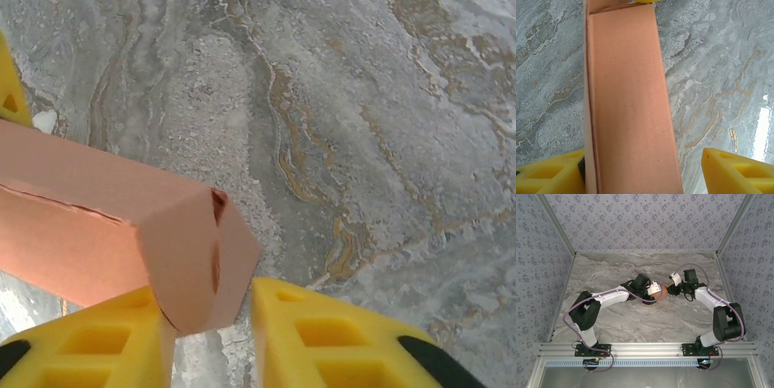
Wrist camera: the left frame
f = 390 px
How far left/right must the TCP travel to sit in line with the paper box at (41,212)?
40 millimeters left
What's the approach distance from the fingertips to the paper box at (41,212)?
Roughly 6 millimeters
